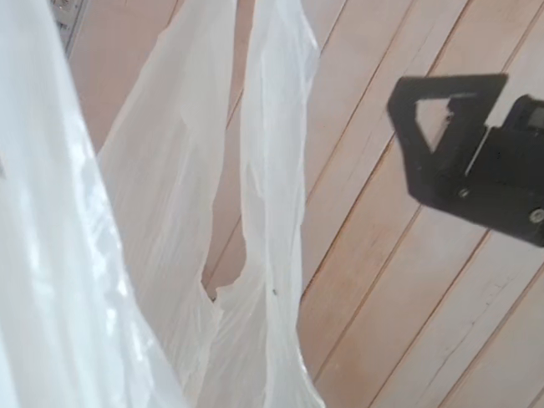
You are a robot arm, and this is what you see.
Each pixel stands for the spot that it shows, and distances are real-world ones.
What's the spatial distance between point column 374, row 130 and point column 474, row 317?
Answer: 0.233 metres
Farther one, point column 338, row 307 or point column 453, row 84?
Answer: point column 338, row 307
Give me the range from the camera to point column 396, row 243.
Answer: 0.736 metres
